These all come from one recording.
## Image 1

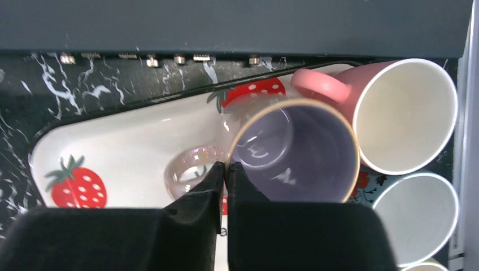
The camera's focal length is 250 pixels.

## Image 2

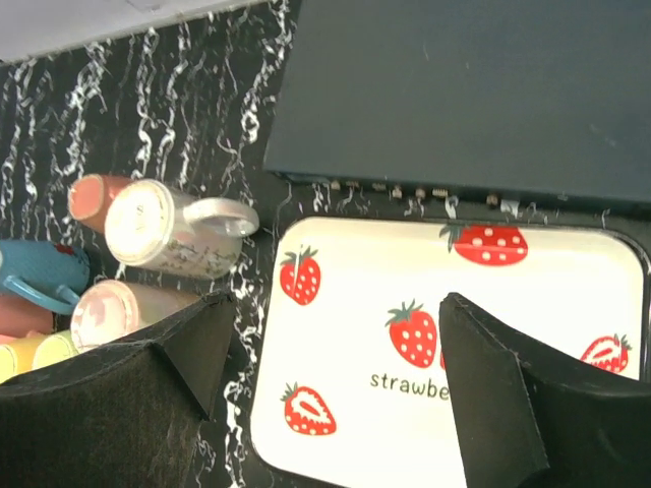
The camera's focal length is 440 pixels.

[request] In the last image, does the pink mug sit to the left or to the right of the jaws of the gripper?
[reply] left
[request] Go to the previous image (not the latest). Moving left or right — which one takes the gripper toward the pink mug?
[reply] right
